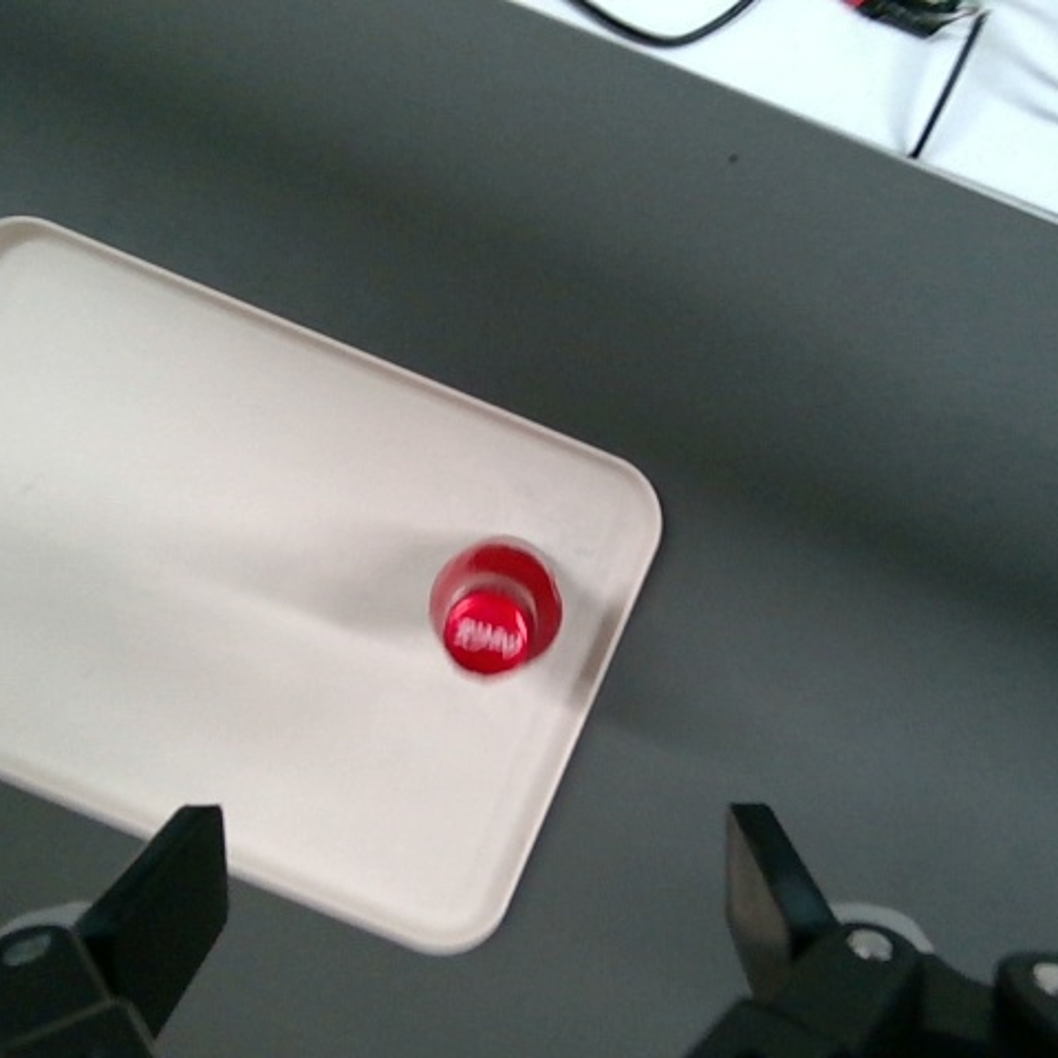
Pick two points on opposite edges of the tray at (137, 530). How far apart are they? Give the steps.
Real span ≈ 27.4 cm
Edge pixels: (128, 831), (331, 340)
Span in the image = √((331 - 128)² + (831 - 340)²) = 531 px
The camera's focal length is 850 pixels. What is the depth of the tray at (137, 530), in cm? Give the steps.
Distance from the camera = focal length · real span / span in the image = 850 · 27.4 / 531 = 43.9 cm
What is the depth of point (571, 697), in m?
0.438
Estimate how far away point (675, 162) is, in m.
0.437
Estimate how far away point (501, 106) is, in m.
0.435
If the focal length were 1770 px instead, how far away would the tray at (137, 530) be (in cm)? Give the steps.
Distance from the camera = focal length · real span / span in the image = 1770 · 27.4 / 531 = 91.3 cm
